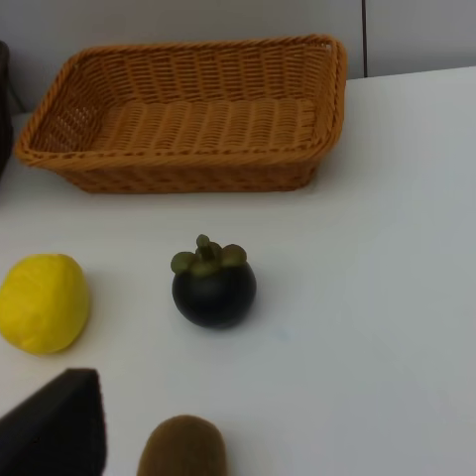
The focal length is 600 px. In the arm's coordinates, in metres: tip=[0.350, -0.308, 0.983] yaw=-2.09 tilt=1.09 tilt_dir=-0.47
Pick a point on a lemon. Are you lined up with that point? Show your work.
Lemon: pixel (42, 301)
Where the gripper would land, going straight down: below the image
Gap right in the image ≈ -0.204 m
Gap up in the image ≈ 0.188 m
Image right, in the arm's axes = (cos(yaw), sin(yaw)) = (cos(-2.09), sin(-2.09)) = (-0.496, -0.868)
Image up, in the arm's axes = (-sin(yaw), cos(yaw)) = (0.868, -0.496)
Move = gap right × image right + gap up × image up = -0.204 × (-0.496, -0.868) + 0.188 × (0.868, -0.496) = (0.264, 0.084) m
New position = tip + move = (0.350, -0.308) + (0.264, 0.084) = (0.614, -0.224) m
Distance to move = √(0.264² + 0.084²) = 0.277 m
Lined up (within 0.02 m)? 0.277 ≥ 0.02, so no
